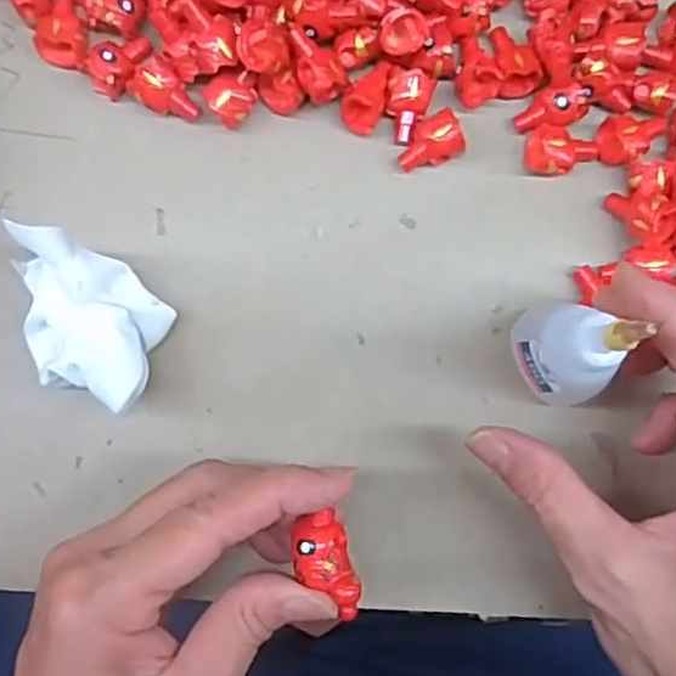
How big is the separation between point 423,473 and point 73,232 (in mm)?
156

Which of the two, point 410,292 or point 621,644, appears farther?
point 410,292

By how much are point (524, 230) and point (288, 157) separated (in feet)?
0.30

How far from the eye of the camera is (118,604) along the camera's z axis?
196 mm

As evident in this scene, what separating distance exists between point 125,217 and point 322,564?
0.15 m

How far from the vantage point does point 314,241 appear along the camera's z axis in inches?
11.17

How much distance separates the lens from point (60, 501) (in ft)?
0.89

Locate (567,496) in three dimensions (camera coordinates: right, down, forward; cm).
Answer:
(6.9, 4.8, 22.5)

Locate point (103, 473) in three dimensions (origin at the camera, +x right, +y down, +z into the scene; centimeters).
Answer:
(-8.4, 4.9, 27.3)

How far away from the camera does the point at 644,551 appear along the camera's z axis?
0.22 m

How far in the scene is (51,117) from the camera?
0.29 meters

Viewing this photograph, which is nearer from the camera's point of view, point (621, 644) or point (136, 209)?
point (621, 644)

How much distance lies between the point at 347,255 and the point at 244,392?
63 millimetres

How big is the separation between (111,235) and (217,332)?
5.3cm

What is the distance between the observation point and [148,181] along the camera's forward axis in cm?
28.5

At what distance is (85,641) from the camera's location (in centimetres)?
19.5

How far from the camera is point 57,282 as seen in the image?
0.25m

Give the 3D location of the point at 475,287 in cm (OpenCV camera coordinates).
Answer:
(5.2, -1.9, 28.3)

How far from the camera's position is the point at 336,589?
21.8 centimetres

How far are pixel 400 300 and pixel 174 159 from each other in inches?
3.90
